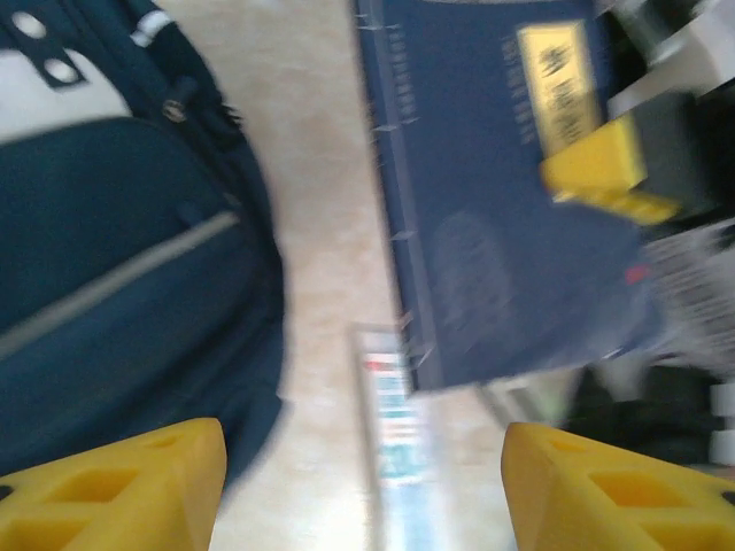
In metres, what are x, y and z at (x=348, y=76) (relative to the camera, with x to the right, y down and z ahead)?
(-0.014, -0.251, 0.557)

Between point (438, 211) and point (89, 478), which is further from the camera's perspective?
point (438, 211)

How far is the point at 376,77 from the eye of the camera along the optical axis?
20.3 cm

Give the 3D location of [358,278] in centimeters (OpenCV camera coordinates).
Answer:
(-0.1, -0.1, 43.9)

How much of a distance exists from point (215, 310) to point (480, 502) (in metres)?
0.30

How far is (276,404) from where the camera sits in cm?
29.5

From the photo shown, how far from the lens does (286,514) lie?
31.9cm

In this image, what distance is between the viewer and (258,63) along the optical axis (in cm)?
48.3

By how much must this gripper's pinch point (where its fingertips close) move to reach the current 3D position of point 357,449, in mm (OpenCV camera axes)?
(-3, 104, 274)

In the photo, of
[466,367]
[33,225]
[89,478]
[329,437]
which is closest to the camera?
[89,478]

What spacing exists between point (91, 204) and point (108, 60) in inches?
4.76

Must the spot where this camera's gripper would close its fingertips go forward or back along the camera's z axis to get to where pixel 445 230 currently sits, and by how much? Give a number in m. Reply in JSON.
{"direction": "forward", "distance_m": 0.107}

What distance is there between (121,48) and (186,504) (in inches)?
14.03

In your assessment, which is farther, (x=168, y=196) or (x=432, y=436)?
(x=432, y=436)

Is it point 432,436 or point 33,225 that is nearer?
point 33,225

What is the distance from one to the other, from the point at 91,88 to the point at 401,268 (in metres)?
0.26

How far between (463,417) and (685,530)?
1.299 ft

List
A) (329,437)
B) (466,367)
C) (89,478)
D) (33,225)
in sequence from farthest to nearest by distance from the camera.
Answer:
(329,437) → (33,225) → (466,367) → (89,478)

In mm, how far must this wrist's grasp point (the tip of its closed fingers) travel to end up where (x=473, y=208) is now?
141

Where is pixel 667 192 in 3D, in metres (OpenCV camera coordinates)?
(0.138, -0.039, 0.201)

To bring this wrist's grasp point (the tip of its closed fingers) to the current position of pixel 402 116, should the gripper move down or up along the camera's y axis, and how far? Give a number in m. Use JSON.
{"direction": "up", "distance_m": 0.108}

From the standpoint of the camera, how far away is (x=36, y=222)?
24.9 cm

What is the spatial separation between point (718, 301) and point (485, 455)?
1.569 feet

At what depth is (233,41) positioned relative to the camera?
476mm

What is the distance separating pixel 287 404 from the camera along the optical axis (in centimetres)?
35.1

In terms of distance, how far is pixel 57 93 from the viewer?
289 millimetres

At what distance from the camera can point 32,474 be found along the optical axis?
2.67 inches
